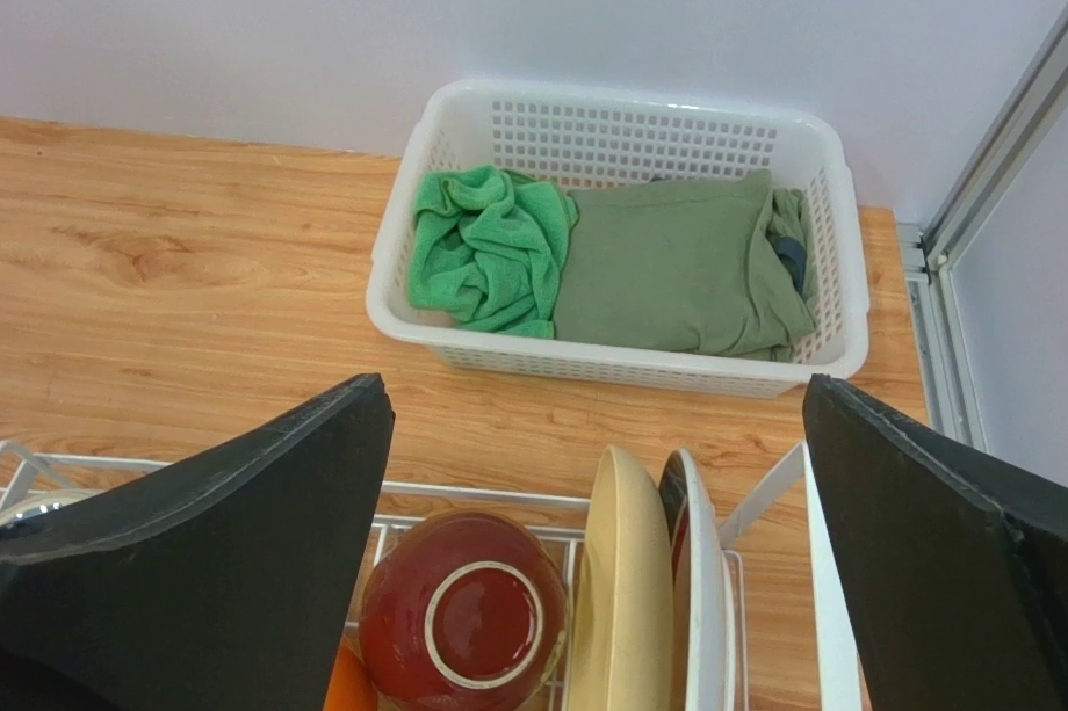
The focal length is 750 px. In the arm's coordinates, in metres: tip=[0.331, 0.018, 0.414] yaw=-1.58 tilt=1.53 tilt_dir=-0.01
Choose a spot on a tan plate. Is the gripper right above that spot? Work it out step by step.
Tan plate: pixel (623, 590)
Where the gripper would land: (564, 696)
Gap right in the image ≈ 0.019 m
Gap up in the image ≈ 0.009 m
Image right, in the arm's axes = (cos(yaw), sin(yaw)) = (cos(-1.58), sin(-1.58)) = (-0.009, -1.000)
Image up, in the arm's axes = (-sin(yaw), cos(yaw)) = (1.000, -0.009)
Move = gap right × image right + gap up × image up = 0.019 × (-0.009, -1.000) + 0.009 × (1.000, -0.009) = (0.009, -0.019) m
Goal = tip + move = (0.331, 0.018) + (0.009, -0.019) = (0.340, -0.001) m
Distance to move = √(0.009² + (-0.019)²) = 0.021 m
Lined up (within 0.02 m)? 0.021 ≥ 0.02, so no
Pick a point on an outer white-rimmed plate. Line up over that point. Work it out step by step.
Outer white-rimmed plate: pixel (700, 594)
Where the gripper would land: (564, 696)
Gap right in the image ≈ 0.043 m
Gap up in the image ≈ 0.000 m
Image right, in the arm's axes = (cos(yaw), sin(yaw)) = (cos(-1.58), sin(-1.58)) = (-0.009, -1.000)
Image up, in the arm's axes = (-sin(yaw), cos(yaw)) = (1.000, -0.009)
Move = gap right × image right + gap up × image up = 0.043 × (-0.009, -1.000) + 0.000 × (1.000, -0.009) = (0.000, -0.043) m
Goal = tip + move = (0.331, 0.018) + (0.000, -0.043) = (0.331, -0.025) m
Distance to move = √(0.000² + (-0.043)²) = 0.043 m
Lined up to begin with (within 0.02 m)? 0.043 ≥ 0.02, so no
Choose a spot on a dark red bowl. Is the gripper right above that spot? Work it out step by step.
Dark red bowl: pixel (463, 594)
Where the gripper would land: (564, 696)
Gap right in the image ≈ -0.053 m
Gap up in the image ≈ 0.032 m
Image right, in the arm's axes = (cos(yaw), sin(yaw)) = (cos(-1.58), sin(-1.58)) = (-0.009, -1.000)
Image up, in the arm's axes = (-sin(yaw), cos(yaw)) = (1.000, -0.009)
Move = gap right × image right + gap up × image up = -0.053 × (-0.009, -1.000) + 0.032 × (1.000, -0.009) = (0.032, 0.053) m
Goal = tip + move = (0.331, 0.018) + (0.032, 0.053) = (0.363, 0.071) m
Distance to move = √(0.032² + 0.053²) = 0.062 m
Lined up (within 0.02 m)? 0.062 ≥ 0.02, so no
